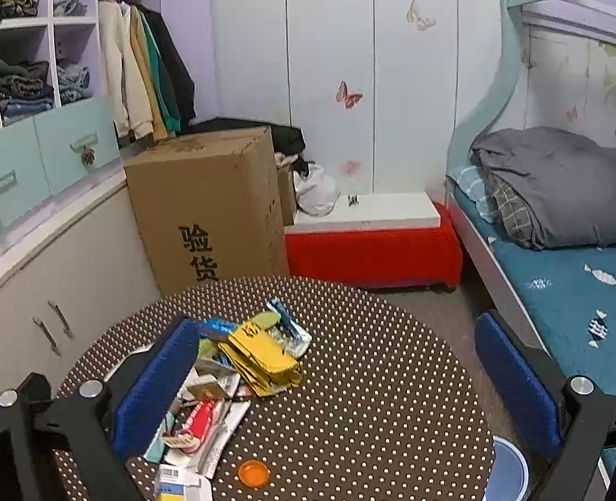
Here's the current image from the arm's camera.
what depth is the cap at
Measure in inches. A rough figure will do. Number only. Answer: 12
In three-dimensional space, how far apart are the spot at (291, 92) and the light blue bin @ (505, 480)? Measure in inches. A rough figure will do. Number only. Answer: 67
